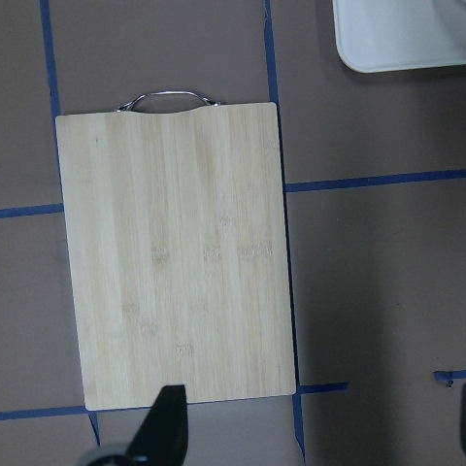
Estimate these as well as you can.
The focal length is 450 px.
Euclidean distance, fingertips → the bamboo cutting board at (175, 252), in millimetres?
The distance separating the bamboo cutting board from the fingertips is 373 mm.
